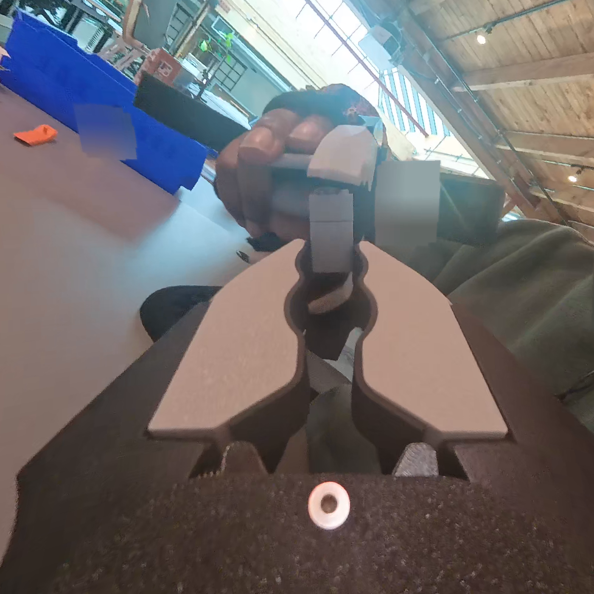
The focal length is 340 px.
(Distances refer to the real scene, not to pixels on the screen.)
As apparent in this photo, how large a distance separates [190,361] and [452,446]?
0.06 m

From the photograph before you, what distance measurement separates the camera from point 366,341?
0.08 m

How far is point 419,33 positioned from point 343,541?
17.582ft

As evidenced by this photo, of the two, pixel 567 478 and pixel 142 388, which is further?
pixel 142 388

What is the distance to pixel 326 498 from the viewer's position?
0.05 metres

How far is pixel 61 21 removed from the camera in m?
3.80

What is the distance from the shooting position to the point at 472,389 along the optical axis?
2.72 inches

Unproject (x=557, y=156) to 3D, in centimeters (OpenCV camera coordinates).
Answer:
(338.6, -180.9, 392.8)

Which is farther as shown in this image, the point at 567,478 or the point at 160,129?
the point at 160,129

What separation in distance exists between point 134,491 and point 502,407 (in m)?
0.07

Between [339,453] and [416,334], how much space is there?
0.776ft

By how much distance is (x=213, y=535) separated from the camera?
0.05 m

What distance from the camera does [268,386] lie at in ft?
0.24

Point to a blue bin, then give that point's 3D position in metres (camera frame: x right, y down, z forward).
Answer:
(104, 91), at (-0.278, -0.303, 0.516)

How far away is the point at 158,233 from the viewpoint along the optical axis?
1.490 feet

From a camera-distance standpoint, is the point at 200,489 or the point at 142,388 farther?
the point at 142,388

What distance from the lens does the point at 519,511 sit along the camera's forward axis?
4.8cm

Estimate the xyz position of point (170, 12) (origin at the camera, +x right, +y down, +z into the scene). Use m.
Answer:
(-0.375, -0.863, 1.022)
